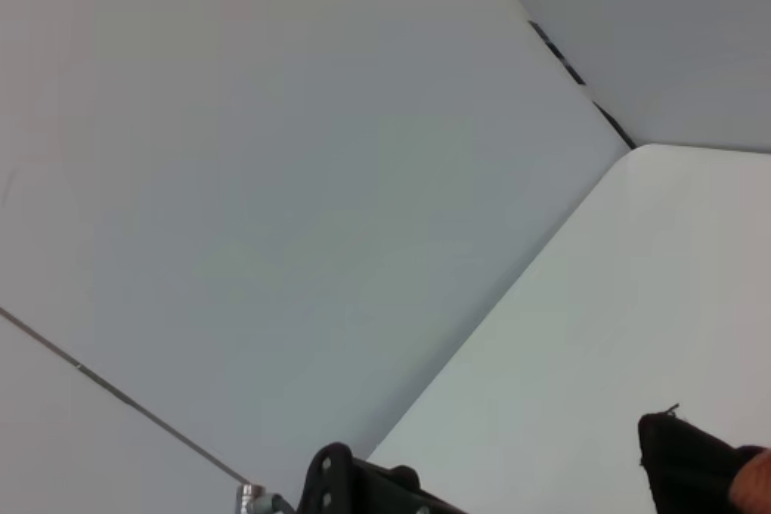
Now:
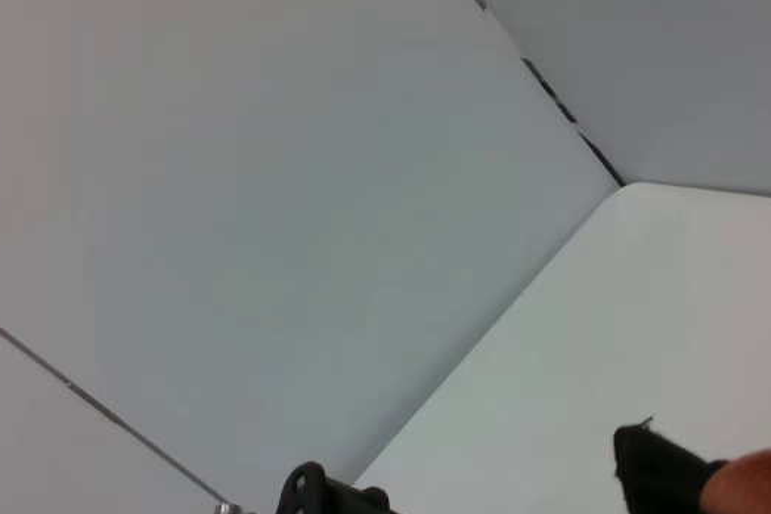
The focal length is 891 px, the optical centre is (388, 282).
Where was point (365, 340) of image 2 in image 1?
[375, 314]
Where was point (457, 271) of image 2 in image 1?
[466, 241]
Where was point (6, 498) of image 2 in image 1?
[19, 483]
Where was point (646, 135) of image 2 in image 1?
[656, 96]
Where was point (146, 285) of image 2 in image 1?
[152, 265]
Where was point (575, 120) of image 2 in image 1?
[583, 82]
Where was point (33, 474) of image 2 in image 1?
[45, 459]
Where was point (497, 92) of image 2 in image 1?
[502, 56]
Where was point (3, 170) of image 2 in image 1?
[2, 152]
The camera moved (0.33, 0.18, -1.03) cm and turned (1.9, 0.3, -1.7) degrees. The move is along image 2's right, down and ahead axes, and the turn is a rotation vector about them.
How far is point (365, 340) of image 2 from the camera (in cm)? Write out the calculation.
Match in image 1: (375, 314)
Lens distortion: small
With the camera's turn undone = (375, 314) rotated by (-1.9, -0.3, 1.7) degrees = (369, 343)
Shift in x = 369 - 365 = 4 px, too small to triangulate
Depth by eye ≈ 71.7 cm
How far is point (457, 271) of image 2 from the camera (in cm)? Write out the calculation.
Match in image 1: (466, 241)
Lens distortion: small
With the camera's turn undone = (466, 241) rotated by (-1.9, -0.3, 1.7) degrees = (462, 273)
Shift in x = 462 - 457 = 5 px, too small to triangulate
Depth by eye ≈ 74.6 cm
